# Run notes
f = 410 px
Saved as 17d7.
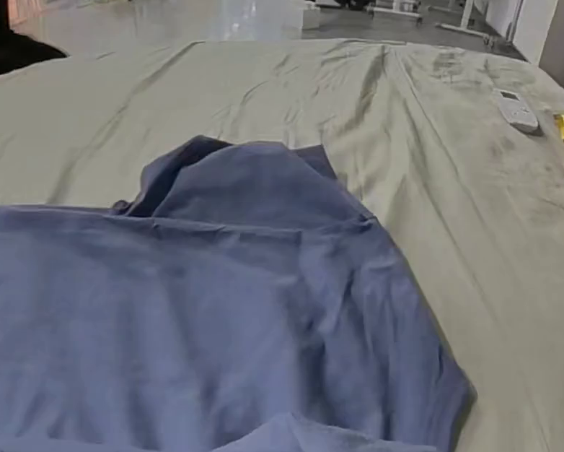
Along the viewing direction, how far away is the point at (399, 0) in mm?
approx. 3355 millimeters

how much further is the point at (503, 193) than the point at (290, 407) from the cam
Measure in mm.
approx. 165 millimeters

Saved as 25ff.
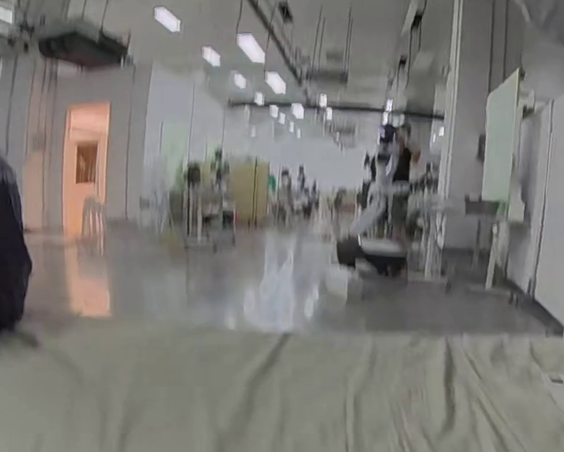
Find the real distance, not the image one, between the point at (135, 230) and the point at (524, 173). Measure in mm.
approx. 5864 millimeters

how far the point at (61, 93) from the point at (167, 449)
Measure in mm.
approx. 8362 millimeters

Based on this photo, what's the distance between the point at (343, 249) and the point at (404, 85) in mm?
approx. 4335 millimeters

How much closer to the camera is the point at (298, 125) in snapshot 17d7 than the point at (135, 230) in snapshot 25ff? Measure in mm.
6302 millimeters

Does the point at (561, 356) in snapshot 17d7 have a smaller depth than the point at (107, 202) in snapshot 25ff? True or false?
true

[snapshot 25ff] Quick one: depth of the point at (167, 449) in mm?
approx. 496 millimeters

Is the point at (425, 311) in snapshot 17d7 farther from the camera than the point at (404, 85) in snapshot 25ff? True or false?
false

